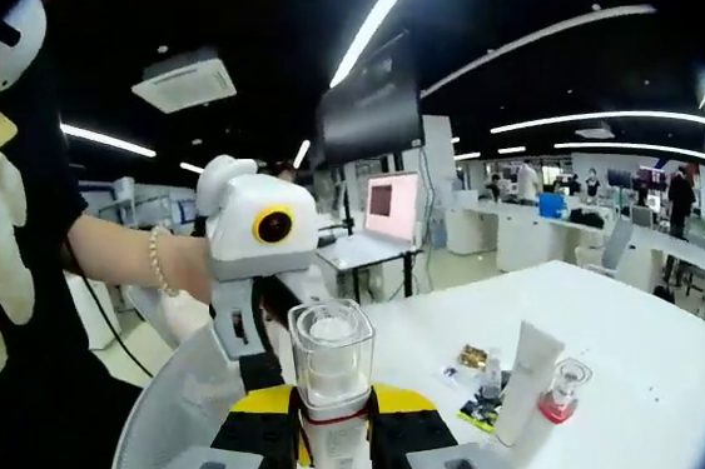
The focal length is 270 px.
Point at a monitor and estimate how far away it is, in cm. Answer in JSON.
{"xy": [391, 213], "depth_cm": 90.0}
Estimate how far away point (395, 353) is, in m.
0.519
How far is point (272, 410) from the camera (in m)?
0.085
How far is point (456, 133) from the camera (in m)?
4.704
